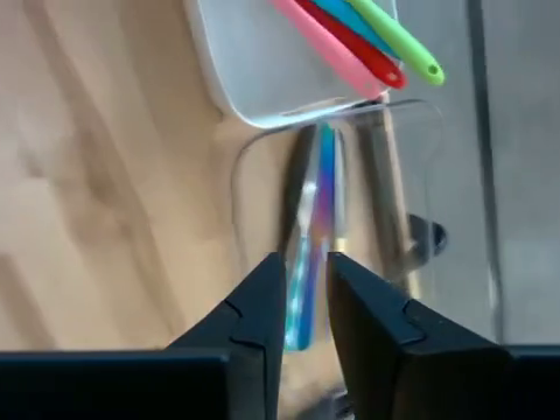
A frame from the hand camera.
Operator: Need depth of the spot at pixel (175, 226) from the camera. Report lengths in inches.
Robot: 12.8 inches.
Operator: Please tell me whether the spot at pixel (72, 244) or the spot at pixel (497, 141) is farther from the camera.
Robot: The spot at pixel (497, 141).
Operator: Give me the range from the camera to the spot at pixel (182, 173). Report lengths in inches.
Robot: 12.5 inches.
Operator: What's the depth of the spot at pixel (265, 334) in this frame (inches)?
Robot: 2.5 inches.
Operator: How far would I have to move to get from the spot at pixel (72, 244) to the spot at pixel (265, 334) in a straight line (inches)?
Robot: 11.2 inches.
